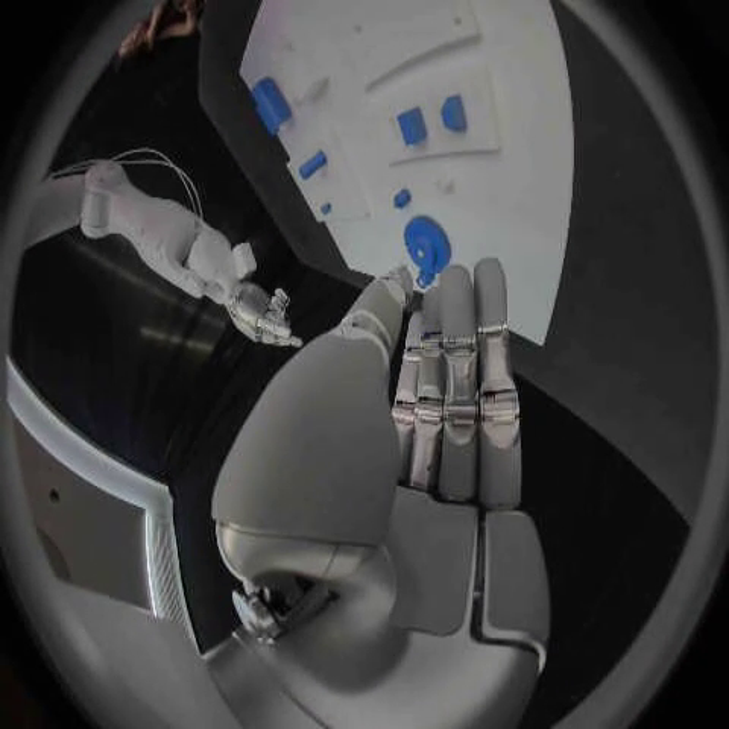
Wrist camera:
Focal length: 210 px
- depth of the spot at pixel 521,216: 4.7 in.
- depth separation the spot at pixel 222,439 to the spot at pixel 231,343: 7.3 in.
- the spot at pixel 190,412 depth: 45.4 in.
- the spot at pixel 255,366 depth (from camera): 47.8 in.
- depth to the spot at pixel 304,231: 18.4 in.
